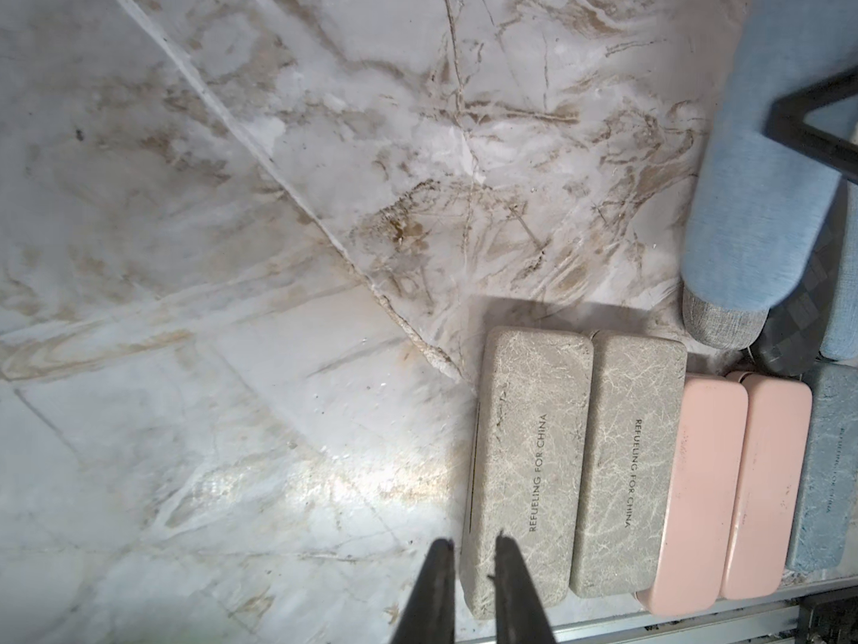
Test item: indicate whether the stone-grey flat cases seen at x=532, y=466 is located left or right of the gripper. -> right
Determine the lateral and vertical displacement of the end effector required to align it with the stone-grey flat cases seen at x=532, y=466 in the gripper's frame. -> 3.2 cm to the right, 8.3 cm down
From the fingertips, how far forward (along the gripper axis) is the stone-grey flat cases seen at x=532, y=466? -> 11.2 cm
